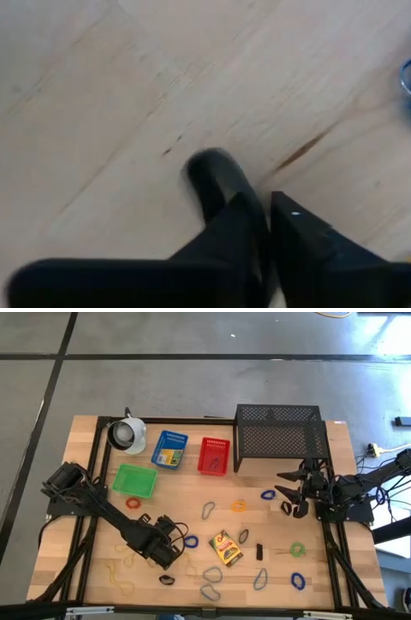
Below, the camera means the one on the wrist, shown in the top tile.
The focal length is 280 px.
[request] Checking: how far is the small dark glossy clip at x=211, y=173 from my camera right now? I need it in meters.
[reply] 0.100 m
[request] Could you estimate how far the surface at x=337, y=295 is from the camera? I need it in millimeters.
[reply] 49 mm
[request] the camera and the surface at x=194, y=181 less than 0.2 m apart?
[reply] yes
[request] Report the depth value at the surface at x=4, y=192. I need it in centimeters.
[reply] 11.9 cm
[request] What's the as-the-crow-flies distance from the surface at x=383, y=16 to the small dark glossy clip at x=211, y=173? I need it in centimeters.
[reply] 8.3 cm
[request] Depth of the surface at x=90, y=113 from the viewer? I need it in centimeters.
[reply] 11.2 cm
